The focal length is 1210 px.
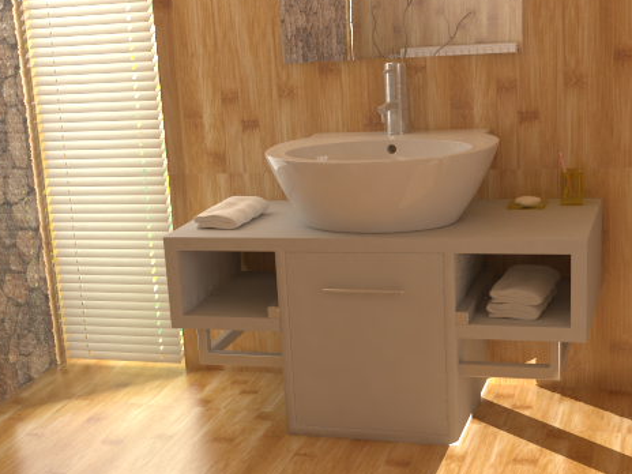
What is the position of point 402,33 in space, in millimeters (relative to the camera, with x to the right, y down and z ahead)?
(243, -579, 3537)

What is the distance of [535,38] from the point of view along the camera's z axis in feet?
11.3

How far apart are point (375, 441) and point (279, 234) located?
24.6 inches

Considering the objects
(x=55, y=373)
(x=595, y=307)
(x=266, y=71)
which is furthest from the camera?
(x=55, y=373)

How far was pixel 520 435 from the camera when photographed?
3.30 metres

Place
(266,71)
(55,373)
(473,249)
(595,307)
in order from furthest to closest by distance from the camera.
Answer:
1. (55,373)
2. (266,71)
3. (595,307)
4. (473,249)

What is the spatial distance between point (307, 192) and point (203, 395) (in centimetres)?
85

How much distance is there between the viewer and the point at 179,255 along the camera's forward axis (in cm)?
337

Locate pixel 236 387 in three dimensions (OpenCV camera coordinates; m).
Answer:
(-0.25, 0.48, 3.79)

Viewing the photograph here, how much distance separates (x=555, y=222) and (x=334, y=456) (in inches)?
33.3

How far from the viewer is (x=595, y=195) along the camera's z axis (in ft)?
11.5

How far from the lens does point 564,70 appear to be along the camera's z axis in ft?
11.3

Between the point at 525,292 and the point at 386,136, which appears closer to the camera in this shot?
the point at 525,292

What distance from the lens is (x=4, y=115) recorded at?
3750 mm

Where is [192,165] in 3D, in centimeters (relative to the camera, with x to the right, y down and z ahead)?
(-39, -23, 382)

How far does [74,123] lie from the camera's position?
393 centimetres

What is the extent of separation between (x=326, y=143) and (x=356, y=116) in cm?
19

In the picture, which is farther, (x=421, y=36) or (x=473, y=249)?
(x=421, y=36)

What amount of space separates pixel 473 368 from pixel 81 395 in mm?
1308

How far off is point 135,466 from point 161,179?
3.42 feet

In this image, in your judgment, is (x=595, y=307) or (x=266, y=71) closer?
(x=595, y=307)

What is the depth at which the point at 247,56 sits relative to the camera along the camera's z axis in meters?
3.69

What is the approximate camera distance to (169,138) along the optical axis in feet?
12.5
